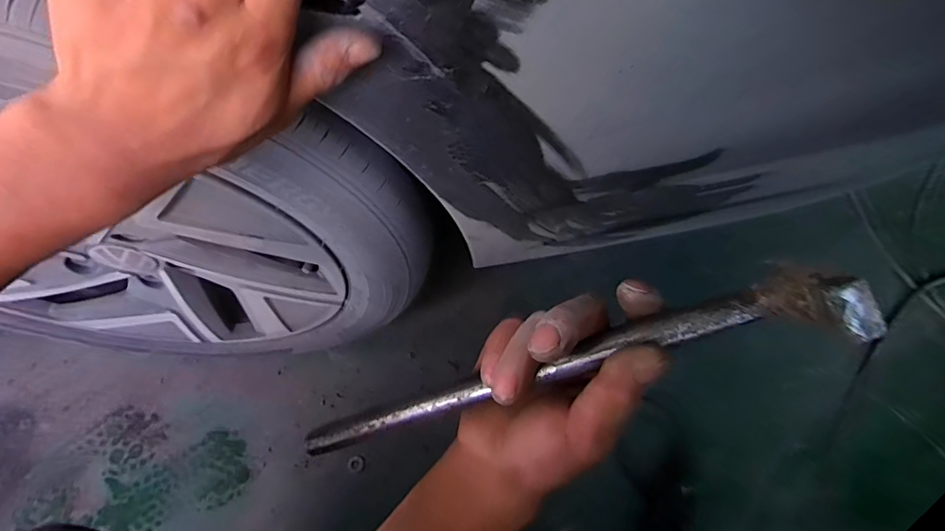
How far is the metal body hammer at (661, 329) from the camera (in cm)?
24.5
